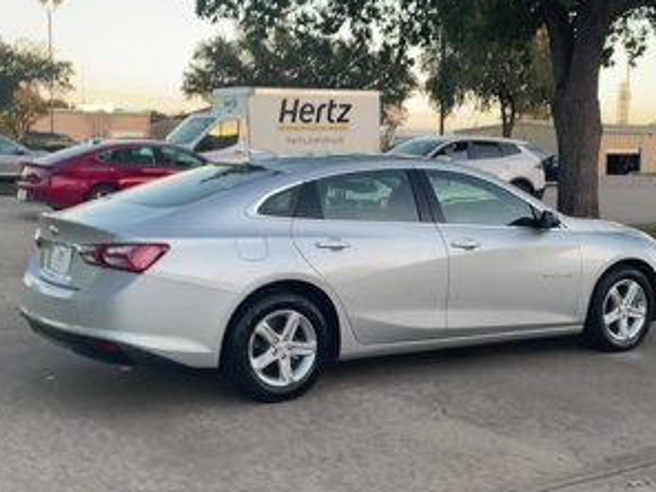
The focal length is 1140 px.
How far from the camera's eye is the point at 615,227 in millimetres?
8739

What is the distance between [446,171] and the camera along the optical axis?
25.9 feet

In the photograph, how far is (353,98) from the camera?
2488cm

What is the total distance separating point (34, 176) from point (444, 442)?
15.5 meters

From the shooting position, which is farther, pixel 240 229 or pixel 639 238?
pixel 639 238

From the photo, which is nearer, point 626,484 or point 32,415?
point 626,484

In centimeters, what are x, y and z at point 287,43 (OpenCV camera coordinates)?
(-196, -988, 5601)

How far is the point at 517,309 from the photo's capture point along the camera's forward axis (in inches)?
313

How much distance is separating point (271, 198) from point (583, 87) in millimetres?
9830

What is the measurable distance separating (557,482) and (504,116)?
177ft

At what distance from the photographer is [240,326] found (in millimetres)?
6762

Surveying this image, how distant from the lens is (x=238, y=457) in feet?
19.2

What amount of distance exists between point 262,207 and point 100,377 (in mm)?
1658

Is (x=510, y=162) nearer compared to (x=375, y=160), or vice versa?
(x=375, y=160)

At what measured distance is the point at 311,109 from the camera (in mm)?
24535

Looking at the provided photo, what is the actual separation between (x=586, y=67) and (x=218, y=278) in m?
10.6

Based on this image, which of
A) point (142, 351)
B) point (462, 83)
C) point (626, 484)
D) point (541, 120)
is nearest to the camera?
point (626, 484)

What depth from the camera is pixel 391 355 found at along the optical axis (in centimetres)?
785

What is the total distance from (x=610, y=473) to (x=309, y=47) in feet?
46.0

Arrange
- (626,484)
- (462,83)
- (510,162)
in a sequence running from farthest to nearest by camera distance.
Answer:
(462,83) → (510,162) → (626,484)

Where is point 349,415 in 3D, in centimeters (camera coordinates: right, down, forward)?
(13, 100, 668)

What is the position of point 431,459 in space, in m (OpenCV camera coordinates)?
(0.53, 1.10, 5.81)

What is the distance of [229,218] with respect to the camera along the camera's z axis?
697 centimetres
